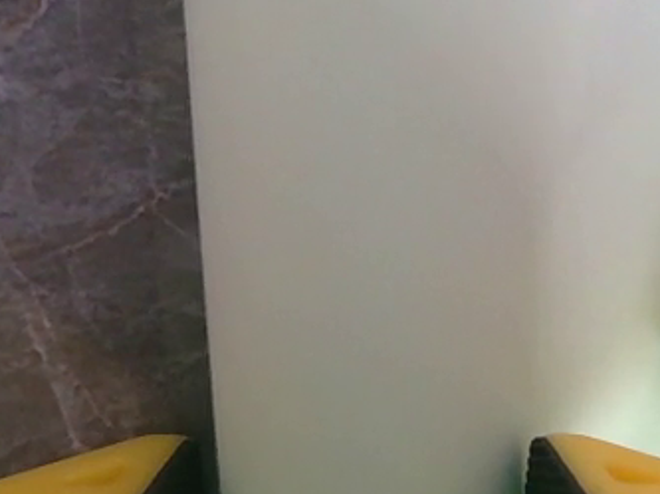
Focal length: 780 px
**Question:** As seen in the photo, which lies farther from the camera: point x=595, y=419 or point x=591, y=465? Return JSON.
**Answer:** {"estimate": "point x=595, y=419"}

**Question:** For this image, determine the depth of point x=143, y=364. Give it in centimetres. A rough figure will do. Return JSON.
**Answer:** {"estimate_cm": 9}

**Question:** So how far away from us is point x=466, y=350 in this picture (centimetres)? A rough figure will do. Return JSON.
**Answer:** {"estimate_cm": 9}

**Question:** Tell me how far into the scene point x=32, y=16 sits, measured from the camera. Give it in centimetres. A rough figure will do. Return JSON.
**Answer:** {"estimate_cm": 8}

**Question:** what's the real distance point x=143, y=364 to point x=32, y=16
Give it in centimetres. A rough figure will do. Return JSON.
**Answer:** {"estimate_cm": 4}

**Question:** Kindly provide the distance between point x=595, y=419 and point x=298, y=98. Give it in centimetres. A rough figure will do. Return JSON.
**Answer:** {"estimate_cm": 6}

